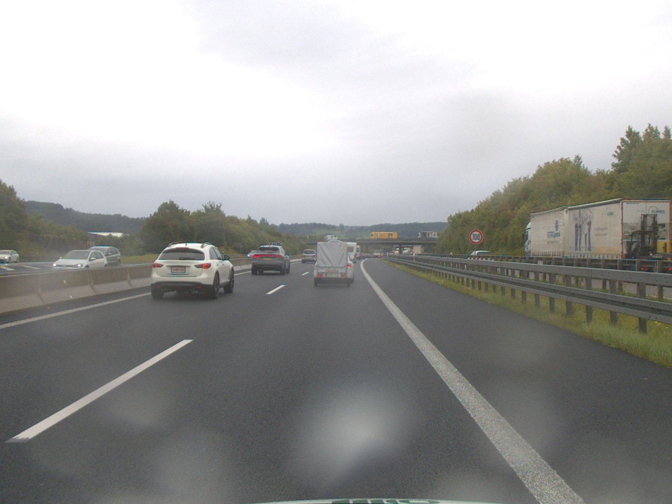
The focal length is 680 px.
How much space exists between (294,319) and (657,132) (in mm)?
59541

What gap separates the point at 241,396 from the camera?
23.5ft

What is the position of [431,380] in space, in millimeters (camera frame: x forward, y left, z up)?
(8032, -1130, -1449)

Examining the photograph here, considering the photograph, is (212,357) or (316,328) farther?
(316,328)

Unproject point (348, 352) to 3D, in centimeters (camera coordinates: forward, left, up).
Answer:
(1008, -19, -142)

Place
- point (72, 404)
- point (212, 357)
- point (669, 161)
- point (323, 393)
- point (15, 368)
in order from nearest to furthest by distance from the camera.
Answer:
point (72, 404) < point (323, 393) < point (15, 368) < point (212, 357) < point (669, 161)

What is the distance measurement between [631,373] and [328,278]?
20154 mm

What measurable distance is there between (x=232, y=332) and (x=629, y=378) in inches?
273

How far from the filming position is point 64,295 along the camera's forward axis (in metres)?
18.2

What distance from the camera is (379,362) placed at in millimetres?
9386

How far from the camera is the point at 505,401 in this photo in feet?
22.8

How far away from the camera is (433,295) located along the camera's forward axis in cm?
2302

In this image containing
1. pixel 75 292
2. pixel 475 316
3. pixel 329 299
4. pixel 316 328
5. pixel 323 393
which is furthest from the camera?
pixel 329 299

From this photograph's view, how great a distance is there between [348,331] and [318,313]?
139 inches

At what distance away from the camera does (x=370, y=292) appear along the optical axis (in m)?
24.6

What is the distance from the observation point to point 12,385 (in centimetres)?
756

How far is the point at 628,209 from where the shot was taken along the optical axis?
33.4 m

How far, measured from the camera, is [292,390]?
7.46 meters

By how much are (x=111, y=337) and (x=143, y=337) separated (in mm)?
524

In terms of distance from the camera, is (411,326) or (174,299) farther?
(174,299)

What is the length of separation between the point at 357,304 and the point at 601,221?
22.7 m

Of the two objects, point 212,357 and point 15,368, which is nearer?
point 15,368

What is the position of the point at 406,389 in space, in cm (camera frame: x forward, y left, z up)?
(742, -77, -144)
